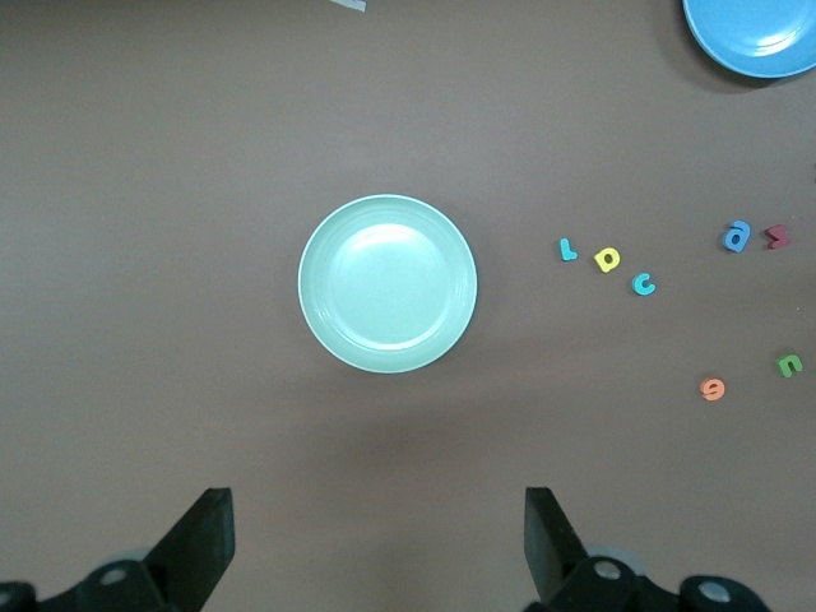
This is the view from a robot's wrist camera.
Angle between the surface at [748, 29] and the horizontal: 2°
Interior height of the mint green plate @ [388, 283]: 0.018 meters
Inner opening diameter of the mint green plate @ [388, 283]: 0.184 meters
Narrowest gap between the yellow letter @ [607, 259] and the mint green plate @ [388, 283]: 0.141 meters
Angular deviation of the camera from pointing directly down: 7°
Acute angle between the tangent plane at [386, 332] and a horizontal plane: 2°
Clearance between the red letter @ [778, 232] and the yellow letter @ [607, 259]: 0.168 meters
